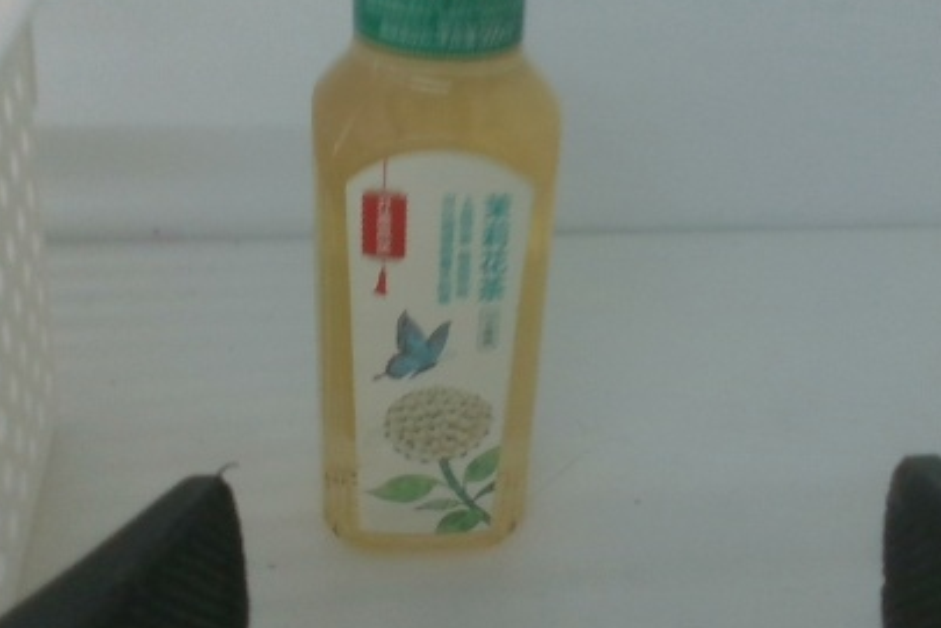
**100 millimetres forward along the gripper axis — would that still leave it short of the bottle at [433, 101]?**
Yes.

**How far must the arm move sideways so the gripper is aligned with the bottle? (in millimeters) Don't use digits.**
Left: twenty-four millimetres.

